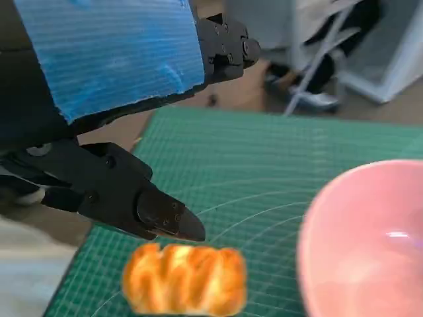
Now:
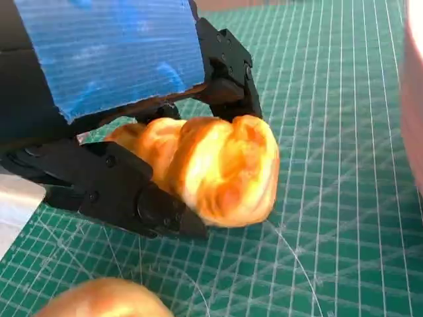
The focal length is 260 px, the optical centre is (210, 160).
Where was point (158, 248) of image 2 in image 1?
out of view
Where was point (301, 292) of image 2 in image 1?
out of view
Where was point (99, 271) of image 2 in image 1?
out of view
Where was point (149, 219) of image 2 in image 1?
on the gripper
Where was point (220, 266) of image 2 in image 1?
out of view
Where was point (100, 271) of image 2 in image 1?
out of view
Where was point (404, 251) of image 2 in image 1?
out of view
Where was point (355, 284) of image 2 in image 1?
out of view
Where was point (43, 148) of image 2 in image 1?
on the gripper
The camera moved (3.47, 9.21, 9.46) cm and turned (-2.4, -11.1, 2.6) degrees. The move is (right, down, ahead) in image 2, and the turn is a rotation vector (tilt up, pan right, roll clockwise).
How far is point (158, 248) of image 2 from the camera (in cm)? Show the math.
Same point in image 1: out of view, so can't triangulate
Estimated depth ~ 16.0 cm
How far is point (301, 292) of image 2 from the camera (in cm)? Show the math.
Same point in image 1: out of view, so can't triangulate
Estimated depth ~ 12.6 cm
